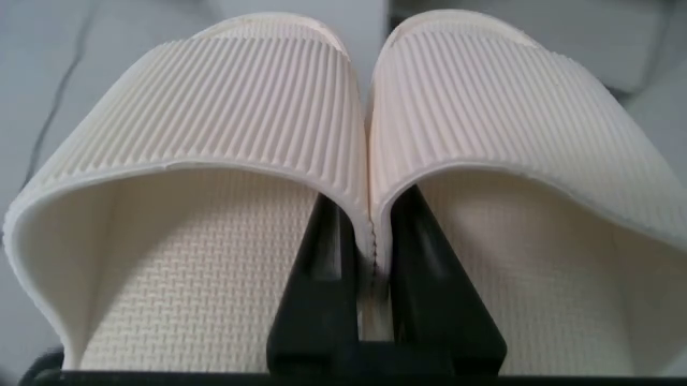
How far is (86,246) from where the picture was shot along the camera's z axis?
0.121 meters

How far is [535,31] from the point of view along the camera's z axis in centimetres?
44.8

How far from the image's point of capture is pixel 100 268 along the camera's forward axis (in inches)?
4.80

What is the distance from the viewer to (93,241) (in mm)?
123

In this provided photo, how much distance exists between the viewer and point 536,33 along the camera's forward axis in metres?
0.447

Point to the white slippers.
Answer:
(247, 119)

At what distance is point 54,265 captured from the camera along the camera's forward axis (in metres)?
0.109
